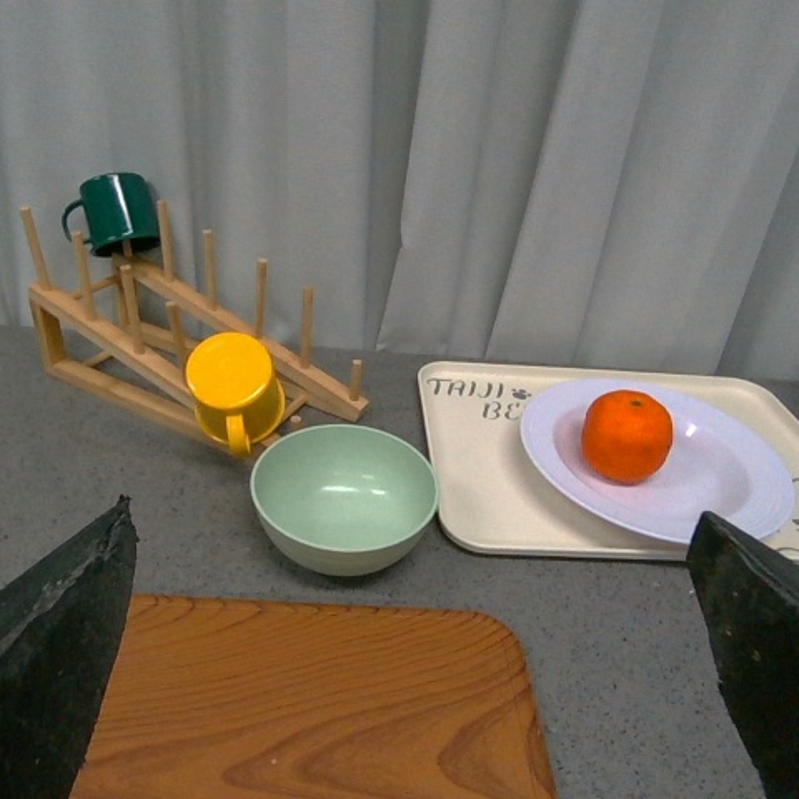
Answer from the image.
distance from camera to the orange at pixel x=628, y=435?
54 cm
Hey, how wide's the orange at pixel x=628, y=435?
7 cm
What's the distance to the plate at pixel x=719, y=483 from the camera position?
59 cm
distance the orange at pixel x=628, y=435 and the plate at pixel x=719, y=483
13 cm
